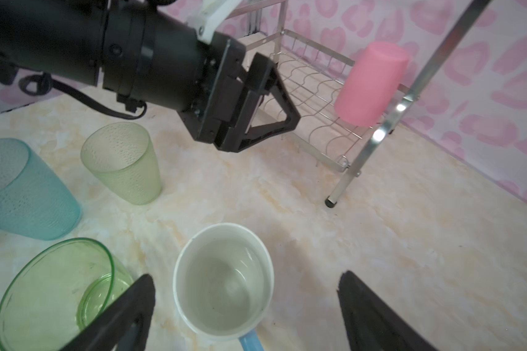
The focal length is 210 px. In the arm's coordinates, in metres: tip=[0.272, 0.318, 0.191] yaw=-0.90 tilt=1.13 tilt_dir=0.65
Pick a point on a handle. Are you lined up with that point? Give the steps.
Handle: at (251, 340)
Where the gripper would land, going straight down: (237, 317)
Offset right in the picture ~ 0.010 m
Offset up in the picture ~ -0.018 m
Picture right, in the arm's axes = (cos(yaw), sin(yaw)) = (cos(-0.90), sin(-0.90)) = (0.622, -0.783)
Picture up, in the arm's axes = (-sin(yaw), cos(yaw)) = (0.783, 0.622)
Move = offset right * picture right + offset up * picture up = 0.010 * (0.622, -0.783) + (-0.018) * (0.783, 0.622) = (-0.008, -0.019) m
Target = tip + move = (0.272, 0.318) + (-0.008, -0.019) = (0.264, 0.299) m
Distance to move = sqrt((-0.008)**2 + (-0.019)**2) = 0.021 m
Lined up (within 0.02 m)? 0.021 >= 0.02, so no
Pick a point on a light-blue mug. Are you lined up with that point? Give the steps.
Light-blue mug: at (223, 275)
Where the gripper would land, going straight down: (237, 317)
Offset right in the picture ~ -0.018 m
Offset up in the picture ~ 0.041 m
Picture right, in the arm's axes = (cos(yaw), sin(yaw)) = (cos(-0.90), sin(-0.90)) = (0.622, -0.783)
Picture up, in the arm's axes = (-sin(yaw), cos(yaw)) = (0.783, 0.622)
Move = offset right * picture right + offset up * picture up = -0.018 * (0.622, -0.783) + 0.041 * (0.783, 0.622) = (0.021, 0.040) m
Target = tip + move = (0.272, 0.318) + (0.021, 0.040) = (0.293, 0.358) m
Distance to move = sqrt(0.021**2 + 0.040**2) = 0.045 m
Lined up (within 0.02 m)? 0.045 >= 0.02, so no
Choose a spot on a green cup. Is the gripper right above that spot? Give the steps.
Green cup: at (75, 278)
Where the gripper would land, going straight down: (237, 317)
Offset right in the picture ~ -0.177 m
Offset up in the picture ~ 0.032 m
Picture right, in the arm's axes = (cos(yaw), sin(yaw)) = (cos(-0.90), sin(-0.90)) = (0.622, -0.783)
Picture up, in the arm's axes = (-sin(yaw), cos(yaw)) = (0.783, 0.622)
Move = offset right * picture right + offset up * picture up = -0.177 * (0.622, -0.783) + 0.032 * (0.783, 0.622) = (-0.085, 0.158) m
Target = tip + move = (0.272, 0.318) + (-0.085, 0.158) = (0.187, 0.476) m
Distance to move = sqrt((-0.085)**2 + 0.158**2) = 0.179 m
Lined up (within 0.02 m)? 0.179 >= 0.02, so no
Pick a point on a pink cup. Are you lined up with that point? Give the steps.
Pink cup: at (369, 89)
Where the gripper would land, going straight down: (237, 317)
Offset right in the picture ~ 0.200 m
Offset up in the picture ~ 0.268 m
Picture right, in the arm's axes = (cos(yaw), sin(yaw)) = (cos(-0.90), sin(-0.90)) = (0.622, -0.783)
Picture up, in the arm's axes = (-sin(yaw), cos(yaw)) = (0.783, 0.622)
Move = offset right * picture right + offset up * picture up = 0.200 * (0.622, -0.783) + 0.268 * (0.783, 0.622) = (0.334, 0.010) m
Target = tip + move = (0.272, 0.318) + (0.334, 0.010) = (0.606, 0.328) m
Distance to move = sqrt(0.334**2 + 0.010**2) = 0.334 m
Lined up (within 0.02 m)? 0.334 >= 0.02, so no
